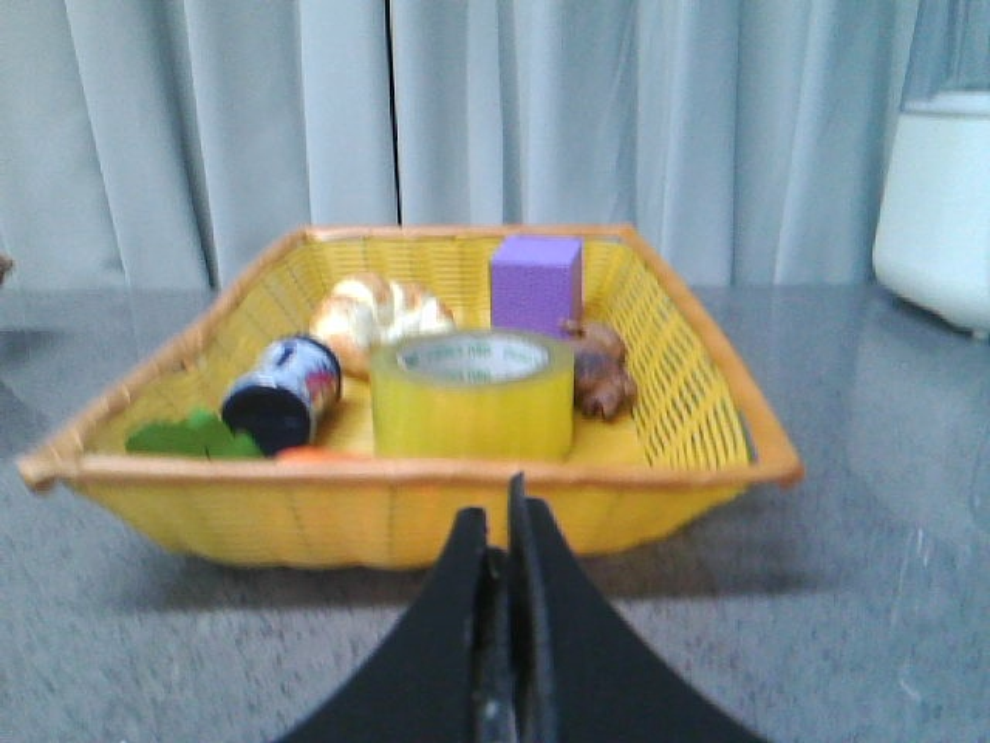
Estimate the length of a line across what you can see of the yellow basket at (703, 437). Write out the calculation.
Actual size ≈ 29.2 cm
Opposite edges: (94, 400), (760, 393)
Size in the image = sqrt((760 - 94)^2 + (400 - 393)^2) = 666 px
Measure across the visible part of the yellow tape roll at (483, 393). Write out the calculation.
Actual size ≈ 10.2 cm
Opposite edges: (371, 392), (570, 396)
Size in the image = sqrt((570 - 371)^2 + (396 - 392)^2) = 199 px
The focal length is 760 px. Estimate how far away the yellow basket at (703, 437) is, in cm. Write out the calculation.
Depth = focal length * actual size / size in the image = 760 * 29.2 / 666 = 33.3 cm
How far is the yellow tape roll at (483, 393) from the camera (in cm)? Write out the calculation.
Depth = focal length * actual size / size in the image = 760 * 10.2 / 199 = 39.0 cm
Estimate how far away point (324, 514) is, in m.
0.286
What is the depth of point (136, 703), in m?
0.260
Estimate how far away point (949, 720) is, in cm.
24.6
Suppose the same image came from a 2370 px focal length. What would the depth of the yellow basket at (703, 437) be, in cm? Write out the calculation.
Depth = focal length * actual size / size in the image = 2370 * 29.2 / 666 = 103.9 cm
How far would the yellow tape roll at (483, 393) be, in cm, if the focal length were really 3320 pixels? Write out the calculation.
Depth = focal length * actual size / size in the image = 3320 * 10.2 / 199 = 170.2 cm
